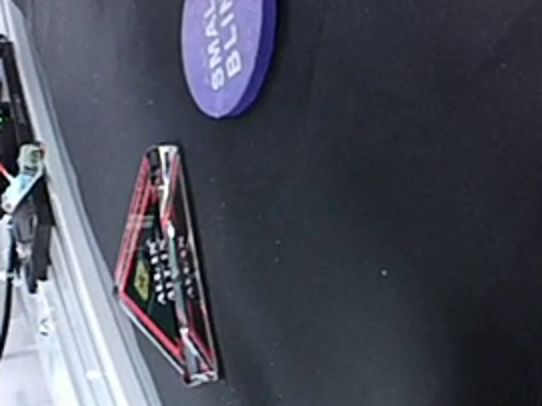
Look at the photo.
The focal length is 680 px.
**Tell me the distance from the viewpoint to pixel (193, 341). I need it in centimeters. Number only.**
18.8

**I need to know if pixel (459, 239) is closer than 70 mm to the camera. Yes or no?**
No

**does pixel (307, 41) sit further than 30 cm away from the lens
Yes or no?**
No

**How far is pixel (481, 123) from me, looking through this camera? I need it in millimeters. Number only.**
96

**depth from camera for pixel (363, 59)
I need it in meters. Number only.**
0.120

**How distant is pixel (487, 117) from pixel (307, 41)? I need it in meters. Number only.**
0.051

